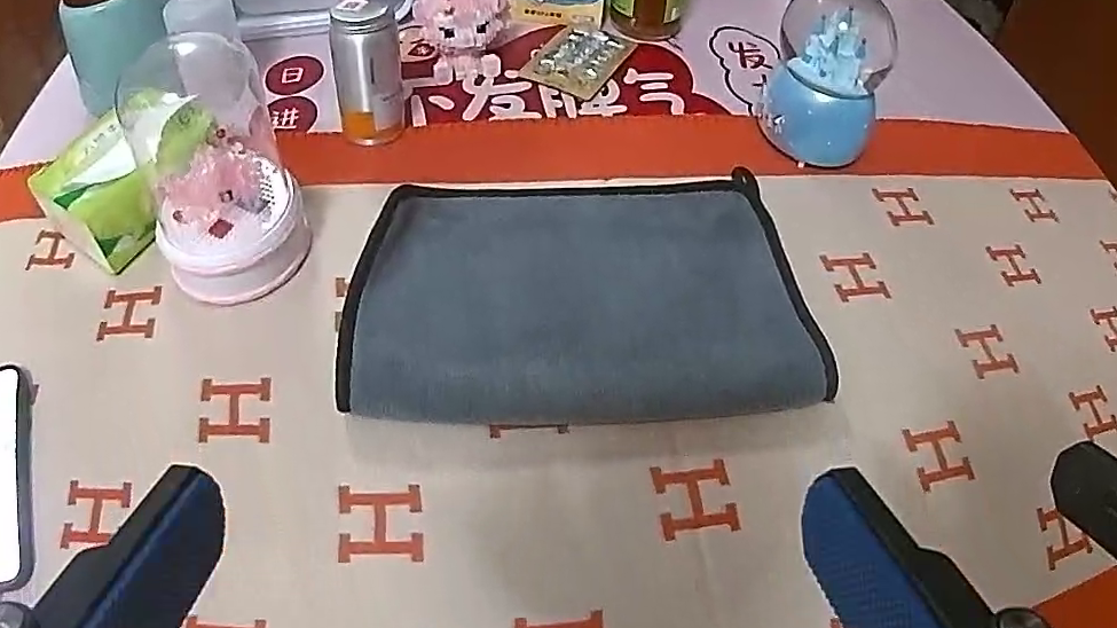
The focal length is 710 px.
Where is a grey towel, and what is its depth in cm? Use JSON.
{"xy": [544, 303], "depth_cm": 44.5}
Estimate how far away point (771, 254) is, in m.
0.47
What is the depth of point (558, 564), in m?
0.35
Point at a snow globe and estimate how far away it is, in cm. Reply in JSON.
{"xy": [818, 107], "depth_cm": 51.0}
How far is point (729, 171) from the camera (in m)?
0.55
